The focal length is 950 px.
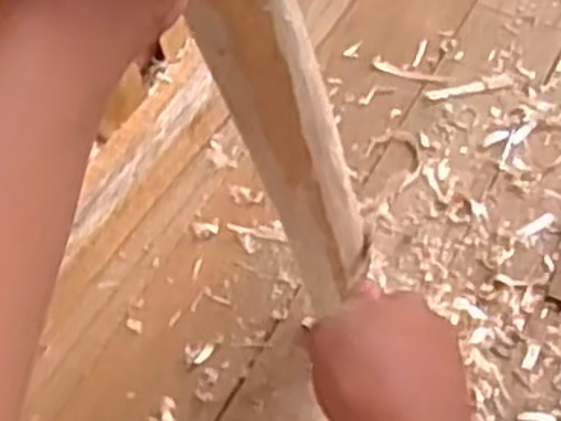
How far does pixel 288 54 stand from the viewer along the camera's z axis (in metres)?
0.397

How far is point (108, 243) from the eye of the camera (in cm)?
67.0

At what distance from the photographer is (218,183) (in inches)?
27.77

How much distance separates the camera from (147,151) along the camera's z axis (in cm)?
67.8

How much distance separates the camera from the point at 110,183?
2.162 feet

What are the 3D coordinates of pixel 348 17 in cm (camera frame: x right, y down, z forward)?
(5.7, -16.1, 78.6)

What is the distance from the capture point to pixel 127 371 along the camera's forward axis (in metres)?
0.632

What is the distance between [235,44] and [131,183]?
0.994 feet

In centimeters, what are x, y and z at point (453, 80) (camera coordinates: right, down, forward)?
(13.7, -10.3, 73.8)

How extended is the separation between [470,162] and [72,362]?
31.2 centimetres

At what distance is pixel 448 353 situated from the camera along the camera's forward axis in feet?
1.565

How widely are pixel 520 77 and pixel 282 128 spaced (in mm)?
358

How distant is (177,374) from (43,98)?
0.366 m

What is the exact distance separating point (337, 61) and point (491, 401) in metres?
0.305

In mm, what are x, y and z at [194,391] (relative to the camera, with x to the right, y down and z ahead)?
(-55, 116, 621)

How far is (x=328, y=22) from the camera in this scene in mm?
786

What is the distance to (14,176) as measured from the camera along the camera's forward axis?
28.1cm

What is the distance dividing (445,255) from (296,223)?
186 millimetres
